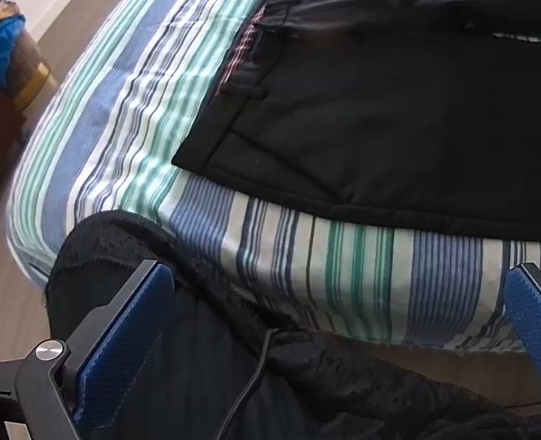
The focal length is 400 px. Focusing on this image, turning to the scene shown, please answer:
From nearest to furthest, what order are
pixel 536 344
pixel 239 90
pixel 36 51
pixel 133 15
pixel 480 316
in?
1. pixel 536 344
2. pixel 480 316
3. pixel 239 90
4. pixel 133 15
5. pixel 36 51

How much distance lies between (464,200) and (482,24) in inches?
8.65

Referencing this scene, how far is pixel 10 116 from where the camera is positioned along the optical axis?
1.150 metres

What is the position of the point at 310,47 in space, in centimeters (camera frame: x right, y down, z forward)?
(4.0, -18.4, 40.0)

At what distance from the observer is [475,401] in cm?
21.8

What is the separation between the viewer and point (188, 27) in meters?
0.501

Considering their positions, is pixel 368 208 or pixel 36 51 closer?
pixel 368 208

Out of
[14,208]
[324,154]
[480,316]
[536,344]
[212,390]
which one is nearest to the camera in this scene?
[536,344]

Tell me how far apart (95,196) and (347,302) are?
0.904 feet

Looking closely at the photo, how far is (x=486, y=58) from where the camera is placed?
12.85 inches

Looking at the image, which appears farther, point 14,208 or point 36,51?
point 36,51

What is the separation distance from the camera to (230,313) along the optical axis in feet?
0.853

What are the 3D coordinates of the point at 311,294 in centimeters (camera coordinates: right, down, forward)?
(3.1, 6.0, 31.8)

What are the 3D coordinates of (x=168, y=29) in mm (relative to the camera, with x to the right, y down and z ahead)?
(-154, -261, 513)

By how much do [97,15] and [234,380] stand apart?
6.063 feet

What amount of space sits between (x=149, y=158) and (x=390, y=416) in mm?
325

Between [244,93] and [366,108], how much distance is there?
124 millimetres

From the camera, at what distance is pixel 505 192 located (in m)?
0.273

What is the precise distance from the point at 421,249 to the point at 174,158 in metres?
0.236

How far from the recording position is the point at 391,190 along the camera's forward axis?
29.9 centimetres

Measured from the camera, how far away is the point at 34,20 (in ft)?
5.207

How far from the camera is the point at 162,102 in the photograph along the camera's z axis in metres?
0.441

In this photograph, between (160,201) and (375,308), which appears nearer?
(375,308)
